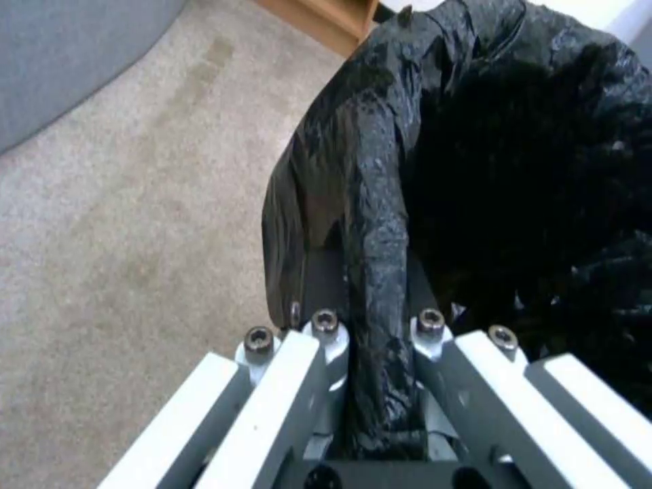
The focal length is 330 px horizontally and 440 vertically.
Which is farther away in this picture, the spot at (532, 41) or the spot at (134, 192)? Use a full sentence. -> Depth comparison of the spot at (532, 41) and the spot at (134, 192): the farther is the spot at (134, 192).
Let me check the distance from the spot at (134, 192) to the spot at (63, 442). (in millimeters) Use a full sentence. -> The real-world distance between the spot at (134, 192) and the spot at (63, 442) is approximately 244 millimetres.
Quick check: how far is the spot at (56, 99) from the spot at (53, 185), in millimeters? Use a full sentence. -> The spot at (56, 99) and the spot at (53, 185) are 99 millimetres apart.
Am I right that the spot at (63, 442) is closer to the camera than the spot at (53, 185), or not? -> Yep
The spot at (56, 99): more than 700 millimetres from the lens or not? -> Nope
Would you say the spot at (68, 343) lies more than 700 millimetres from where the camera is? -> Nope
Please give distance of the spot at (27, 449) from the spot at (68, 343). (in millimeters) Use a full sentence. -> A straight line from the spot at (27, 449) to the spot at (68, 343) would be 76 millimetres long.
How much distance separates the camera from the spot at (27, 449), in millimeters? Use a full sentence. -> Looking through the camera, the spot at (27, 449) is about 287 millimetres away.
